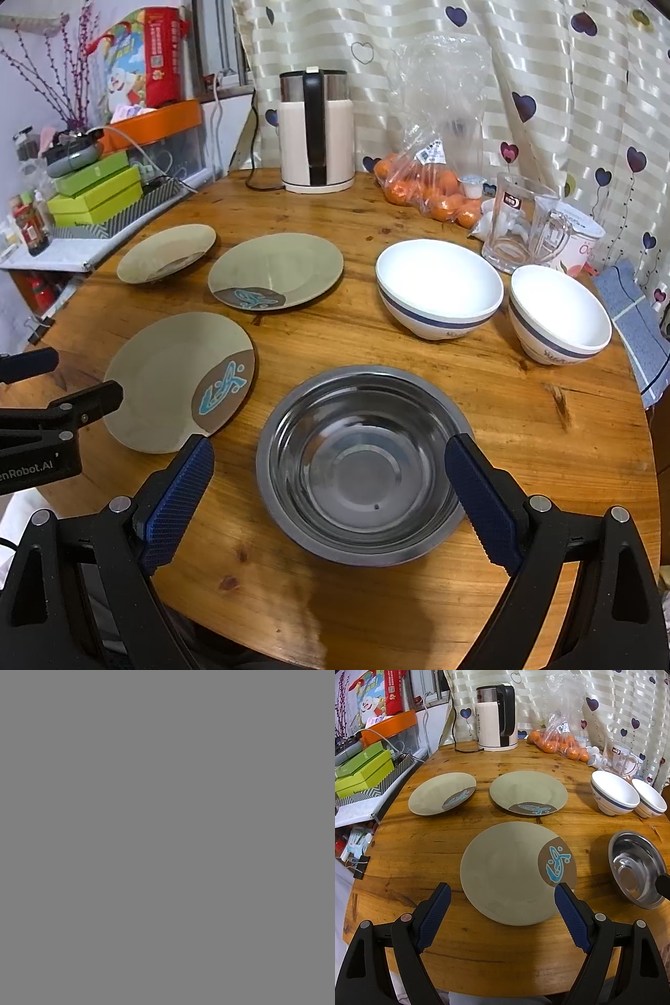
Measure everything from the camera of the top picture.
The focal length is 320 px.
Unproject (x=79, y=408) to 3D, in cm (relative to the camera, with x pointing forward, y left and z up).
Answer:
(12.2, 13.2, -3.6)

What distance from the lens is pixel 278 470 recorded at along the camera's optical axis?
6.68 inches

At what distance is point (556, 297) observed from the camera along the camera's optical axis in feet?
0.867

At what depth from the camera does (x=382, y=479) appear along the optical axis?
194mm

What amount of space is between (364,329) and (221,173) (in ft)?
2.453

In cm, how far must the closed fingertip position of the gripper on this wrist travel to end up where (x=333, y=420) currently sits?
8.6

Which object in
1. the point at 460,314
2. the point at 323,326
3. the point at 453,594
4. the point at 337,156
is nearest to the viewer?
the point at 453,594

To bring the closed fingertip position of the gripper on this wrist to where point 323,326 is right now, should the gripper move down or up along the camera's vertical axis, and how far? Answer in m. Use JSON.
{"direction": "up", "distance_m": 0.051}

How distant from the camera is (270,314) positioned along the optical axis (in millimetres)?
310

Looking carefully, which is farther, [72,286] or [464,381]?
[72,286]

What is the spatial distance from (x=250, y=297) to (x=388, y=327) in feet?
0.459

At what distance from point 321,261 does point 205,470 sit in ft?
0.940

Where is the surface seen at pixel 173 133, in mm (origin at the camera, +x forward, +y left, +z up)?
(582, 385, 496)

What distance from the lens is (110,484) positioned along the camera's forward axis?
182 millimetres

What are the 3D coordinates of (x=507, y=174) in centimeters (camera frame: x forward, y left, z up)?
(32.5, -22.1, 20.8)

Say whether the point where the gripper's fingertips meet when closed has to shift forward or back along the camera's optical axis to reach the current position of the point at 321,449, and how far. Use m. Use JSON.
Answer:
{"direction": "forward", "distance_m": 0.078}

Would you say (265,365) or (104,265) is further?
(104,265)

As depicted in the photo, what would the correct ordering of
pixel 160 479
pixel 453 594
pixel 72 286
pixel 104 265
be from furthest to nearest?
pixel 72 286, pixel 104 265, pixel 453 594, pixel 160 479

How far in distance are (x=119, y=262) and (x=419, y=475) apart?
0.455 m

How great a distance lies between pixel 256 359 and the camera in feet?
0.886

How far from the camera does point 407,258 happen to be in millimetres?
284

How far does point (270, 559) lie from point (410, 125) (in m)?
0.587

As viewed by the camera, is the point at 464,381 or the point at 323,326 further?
the point at 323,326

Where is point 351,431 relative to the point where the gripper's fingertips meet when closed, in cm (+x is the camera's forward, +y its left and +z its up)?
(8.7, -1.4, -2.5)

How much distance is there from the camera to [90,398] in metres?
0.133

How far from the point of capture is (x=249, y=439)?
0.711 ft

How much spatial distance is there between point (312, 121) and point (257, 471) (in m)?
0.467
